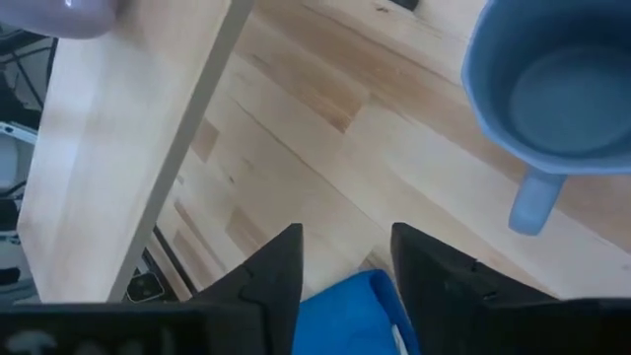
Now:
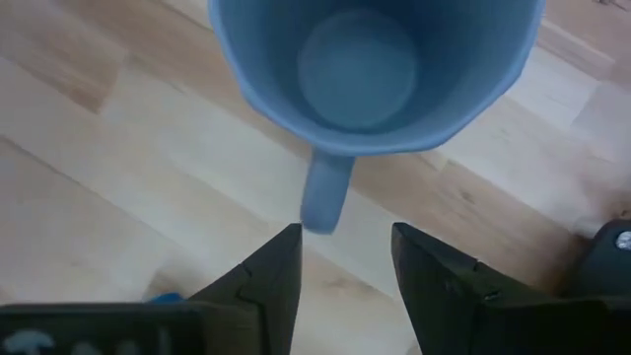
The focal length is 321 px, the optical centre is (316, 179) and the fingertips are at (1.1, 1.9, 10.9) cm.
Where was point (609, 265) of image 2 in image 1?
out of view
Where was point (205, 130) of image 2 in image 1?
[421, 149]
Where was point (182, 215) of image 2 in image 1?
[395, 211]
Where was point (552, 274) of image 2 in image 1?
out of view
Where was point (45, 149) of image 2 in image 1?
[308, 154]
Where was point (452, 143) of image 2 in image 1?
out of view
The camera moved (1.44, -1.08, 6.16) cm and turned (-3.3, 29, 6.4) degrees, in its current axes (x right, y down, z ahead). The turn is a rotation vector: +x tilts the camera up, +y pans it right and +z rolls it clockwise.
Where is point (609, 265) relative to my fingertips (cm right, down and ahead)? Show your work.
Match in image 1: out of view, so can't triangulate
Depth ≈ 15.6 cm
Right of the camera ≈ 14.5 cm
Down from the camera ≈ 4.3 cm
From the fingertips = (right, down, depth) − fingertips = (14.5, 4.3, 15.6) − (1.1, 1.9, 10.9) = (13.4, 2.4, 4.7) cm
Between the fingers? no
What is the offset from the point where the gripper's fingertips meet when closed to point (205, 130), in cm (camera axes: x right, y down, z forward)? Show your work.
Match in image 1: (421, 149)
Lens distortion: small
With the camera's turn undone = (421, 149) rotated by (3.3, -29, -6.4) degrees = (250, 129)
Parallax in x = 250 − 205 = 45 px
Pixels from centre = 250 − 316 = -66 px
Depth = (focal length × move right − pixels from centre × move ahead) ÷ parallax = (321 × 1.44 − (-66) × 6.16) ÷ 45 = (462.24 − (-406.56)) ÷ 45 = 868.8 ÷ 45 = 19.3 cm
Right of the camera = (x − centre x) × depth ÷ focal length = (205 − 316) × 19.3 ÷ 321 = -6.7 cm
Down from the camera = (y − centre y) × depth ÷ focal length = (130 − 179) × 19.3 ÷ 321 = -2.9 cm
From the fingertips = (right, down, depth) − fingertips = (-6.7, -2.9, 19.3) − (1.1, 1.9, 10.9) = (-7.8, -4.8, 8.4) cm
Between the fingers? no
